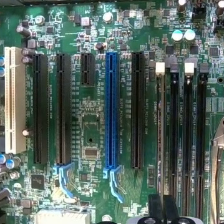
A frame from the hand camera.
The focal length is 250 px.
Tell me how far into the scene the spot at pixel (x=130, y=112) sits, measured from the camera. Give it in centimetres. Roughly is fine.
20 centimetres.
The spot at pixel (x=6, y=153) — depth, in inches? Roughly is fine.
8 inches.
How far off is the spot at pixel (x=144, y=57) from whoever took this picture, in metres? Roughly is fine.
0.19 metres.
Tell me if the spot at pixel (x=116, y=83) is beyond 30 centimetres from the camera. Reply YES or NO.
NO.
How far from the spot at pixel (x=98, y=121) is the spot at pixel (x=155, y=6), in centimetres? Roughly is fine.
10 centimetres.
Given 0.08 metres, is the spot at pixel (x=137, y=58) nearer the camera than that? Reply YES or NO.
NO.
